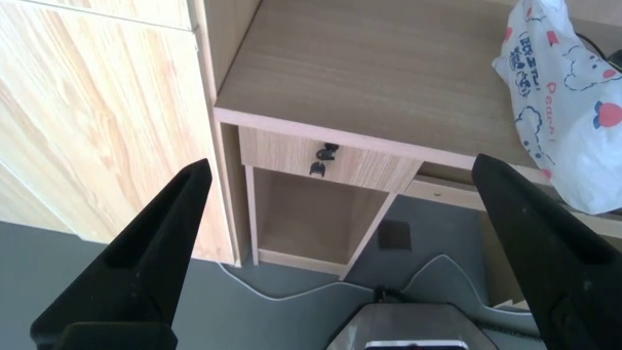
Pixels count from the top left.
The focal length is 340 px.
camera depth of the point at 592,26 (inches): 29.1
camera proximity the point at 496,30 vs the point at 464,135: point at 464,135
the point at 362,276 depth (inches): 42.5
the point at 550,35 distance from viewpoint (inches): 17.4
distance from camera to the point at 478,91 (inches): 21.8
